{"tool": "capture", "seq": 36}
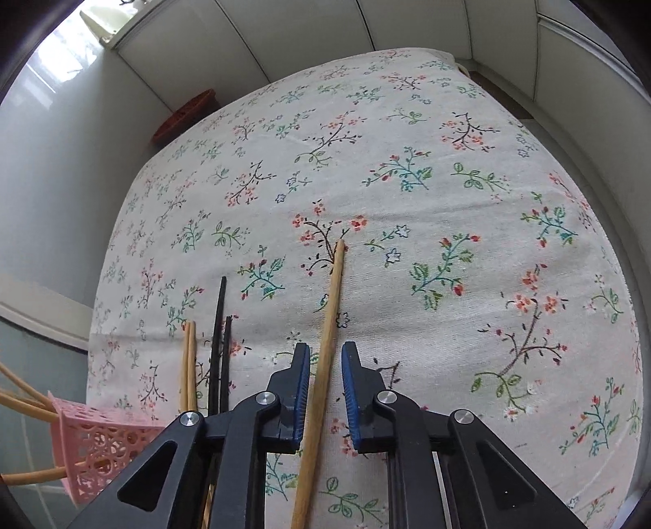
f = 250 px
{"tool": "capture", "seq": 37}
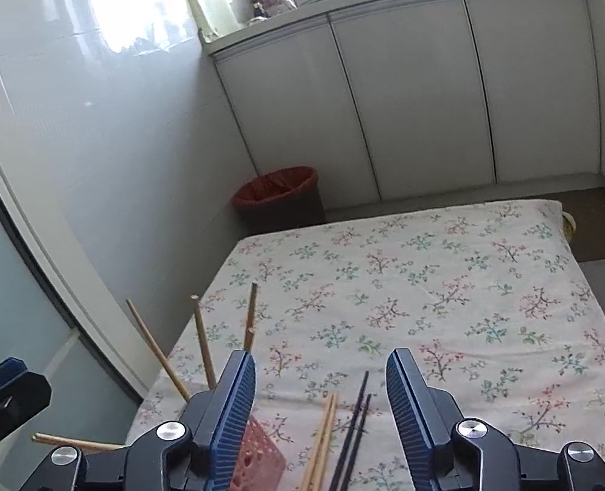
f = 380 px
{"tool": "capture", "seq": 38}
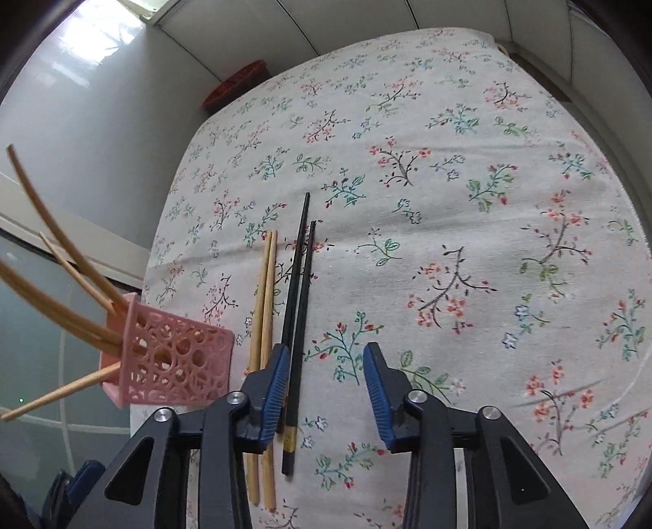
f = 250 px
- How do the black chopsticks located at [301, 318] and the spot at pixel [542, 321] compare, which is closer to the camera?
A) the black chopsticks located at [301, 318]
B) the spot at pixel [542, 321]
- B
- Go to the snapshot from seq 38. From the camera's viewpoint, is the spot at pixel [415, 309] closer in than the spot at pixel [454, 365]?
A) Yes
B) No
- B
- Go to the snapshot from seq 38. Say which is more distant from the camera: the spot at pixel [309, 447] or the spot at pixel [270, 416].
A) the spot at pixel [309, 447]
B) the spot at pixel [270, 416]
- A
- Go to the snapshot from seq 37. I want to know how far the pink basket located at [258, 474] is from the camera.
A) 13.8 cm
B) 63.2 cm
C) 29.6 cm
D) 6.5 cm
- C
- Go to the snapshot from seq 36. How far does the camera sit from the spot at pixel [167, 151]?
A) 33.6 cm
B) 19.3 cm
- A
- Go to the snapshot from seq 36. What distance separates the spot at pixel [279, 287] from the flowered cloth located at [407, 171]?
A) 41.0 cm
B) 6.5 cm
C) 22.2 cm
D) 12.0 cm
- D
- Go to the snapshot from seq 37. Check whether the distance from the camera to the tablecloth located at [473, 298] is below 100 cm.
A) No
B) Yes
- B
